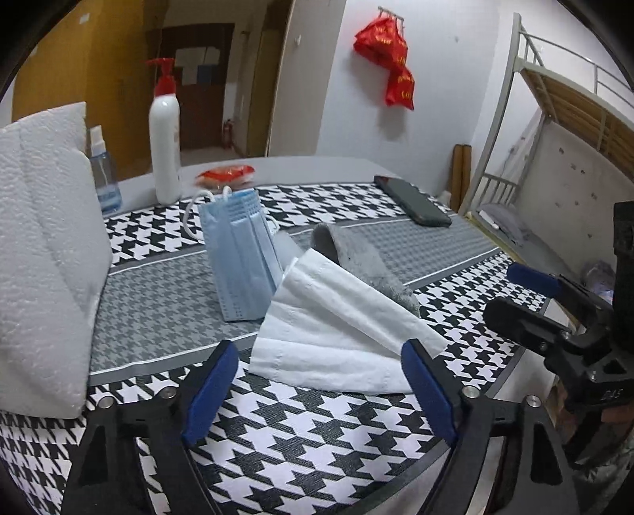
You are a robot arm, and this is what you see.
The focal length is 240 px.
Where along the depth axis is the red packet at pixel (225, 174), counting from the camera, in cm? Just the number. -> 31.0
is the phone at pixel (412, 200) closer than 20 cm to the camera
Return a boolean. -> false
Please compare the grey cloth at pixel (365, 258) and the point at (281, 72) and say which is nearer to the camera. -> grey cloth at pixel (365, 258)
Depth to the pump bottle at pixel (164, 131), please. Report lengths in cm. Just the number. -> 20.7
please estimate depth for the point at (251, 425)
Report lengths in cm. Just the number. -> 11.4
Say the depth of the point at (275, 302). Report lengths in cm. Just the number. -> 15.1
